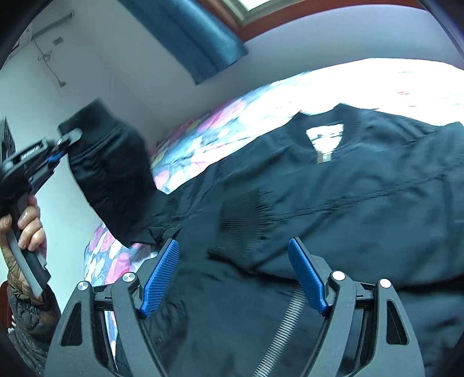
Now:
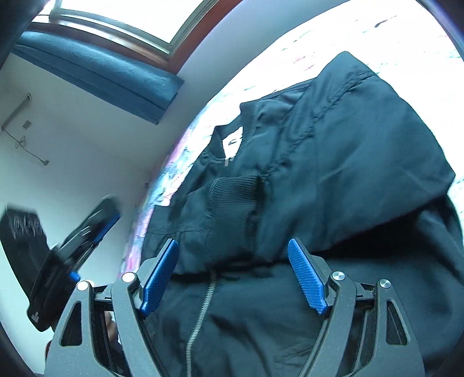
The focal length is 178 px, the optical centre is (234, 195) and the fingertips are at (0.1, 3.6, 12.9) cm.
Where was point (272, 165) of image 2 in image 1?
[396, 184]
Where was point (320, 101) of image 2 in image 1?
[448, 153]
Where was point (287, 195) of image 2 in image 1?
[415, 222]
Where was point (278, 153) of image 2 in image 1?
[404, 177]
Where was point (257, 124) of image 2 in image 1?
[364, 133]
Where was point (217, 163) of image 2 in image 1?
[302, 151]
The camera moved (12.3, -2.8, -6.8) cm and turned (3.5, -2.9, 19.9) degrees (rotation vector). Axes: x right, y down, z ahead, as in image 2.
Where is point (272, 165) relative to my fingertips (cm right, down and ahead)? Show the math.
In image 1: (396, 184)
Lens distortion: too large to triangulate
Depth ≈ 19.2 cm
Right of the camera = (x − centre x) × depth ÷ focal length = (272 − 234) × 19.2 ÷ 178 = 4.1 cm
Down from the camera = (y − centre y) × depth ÷ focal length = (165 − 195) × 19.2 ÷ 178 = -3.2 cm
Offset = (right, down, depth) − fingertips = (4.1, -3.2, 19.2) − (0.1, 3.6, 12.9) = (4.0, -6.8, 6.3) cm
Between the fingers? no
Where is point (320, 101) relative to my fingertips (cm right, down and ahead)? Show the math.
In image 1: (448, 153)
Lens distortion: too large to triangulate
Depth ≈ 15.3 cm
Right of the camera ≈ 9.0 cm
Down from the camera ≈ -9.8 cm
Offset = (right, down, depth) − fingertips = (9.0, -9.8, 15.3) − (0.1, 3.6, 12.9) = (8.9, -13.4, 2.4) cm
Between the fingers? no
